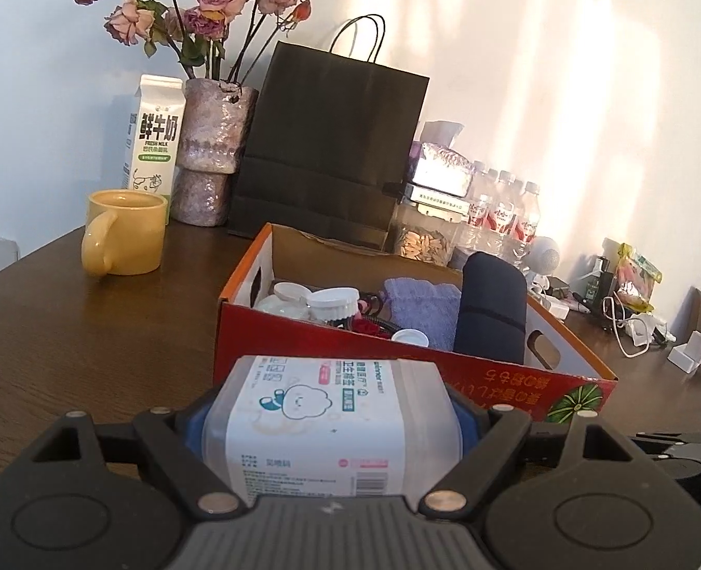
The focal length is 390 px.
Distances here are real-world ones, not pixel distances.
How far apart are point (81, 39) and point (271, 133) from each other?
1.688 feet

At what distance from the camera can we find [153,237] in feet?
1.253

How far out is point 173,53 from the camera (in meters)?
0.590

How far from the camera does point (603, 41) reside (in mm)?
631

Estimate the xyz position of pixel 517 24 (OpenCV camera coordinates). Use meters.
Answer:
(0.352, -0.541, 0.617)

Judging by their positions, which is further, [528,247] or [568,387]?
[528,247]

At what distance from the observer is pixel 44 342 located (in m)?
0.230

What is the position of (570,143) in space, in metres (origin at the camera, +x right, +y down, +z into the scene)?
(0.487, -0.313, 0.717)

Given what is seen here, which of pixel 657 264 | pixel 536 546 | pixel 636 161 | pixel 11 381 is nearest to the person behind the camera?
pixel 536 546

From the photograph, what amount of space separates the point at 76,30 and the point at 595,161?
1.183m

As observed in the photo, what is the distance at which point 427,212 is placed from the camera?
0.605 m

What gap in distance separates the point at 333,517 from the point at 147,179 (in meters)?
0.581

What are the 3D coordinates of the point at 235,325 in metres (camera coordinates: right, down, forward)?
(-0.070, 0.024, 0.228)

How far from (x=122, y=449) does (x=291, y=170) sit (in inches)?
21.91

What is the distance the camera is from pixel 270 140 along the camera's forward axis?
1.872 ft

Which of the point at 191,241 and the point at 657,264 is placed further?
the point at 657,264

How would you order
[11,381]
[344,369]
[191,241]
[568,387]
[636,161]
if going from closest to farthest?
[344,369] < [11,381] < [568,387] < [191,241] < [636,161]

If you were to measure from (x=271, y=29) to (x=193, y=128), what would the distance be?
246 mm

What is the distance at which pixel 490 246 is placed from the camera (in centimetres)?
73.0

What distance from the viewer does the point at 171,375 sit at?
0.253 meters

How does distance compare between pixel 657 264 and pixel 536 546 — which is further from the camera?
pixel 657 264

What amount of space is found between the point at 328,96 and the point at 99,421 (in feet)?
1.774

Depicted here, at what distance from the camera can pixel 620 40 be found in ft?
2.060
